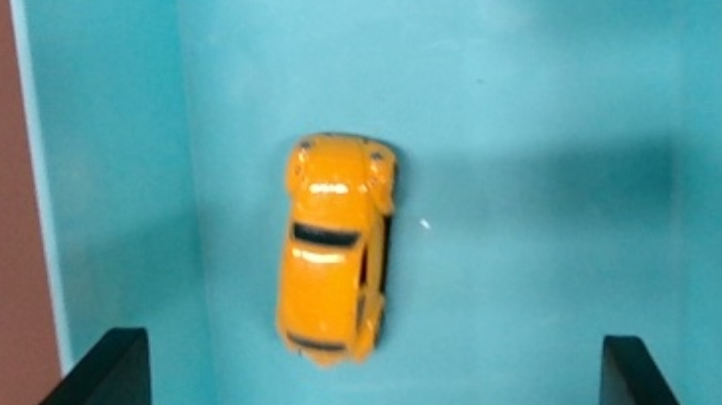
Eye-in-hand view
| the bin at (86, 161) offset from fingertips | left: 0.115 m, up: 0.025 m, forward: 0.120 m |
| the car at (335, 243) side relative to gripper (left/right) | left |
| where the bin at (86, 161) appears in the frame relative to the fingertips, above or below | above |
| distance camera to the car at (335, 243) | 0.322 m |
